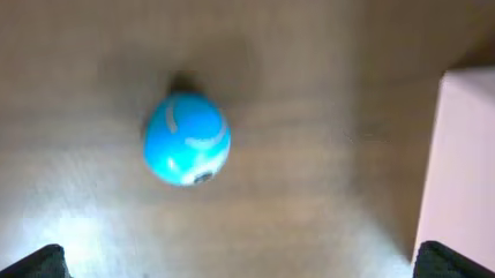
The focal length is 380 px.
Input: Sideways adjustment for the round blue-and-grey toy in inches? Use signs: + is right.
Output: -1.4
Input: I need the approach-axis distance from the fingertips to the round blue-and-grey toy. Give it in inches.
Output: 5.2
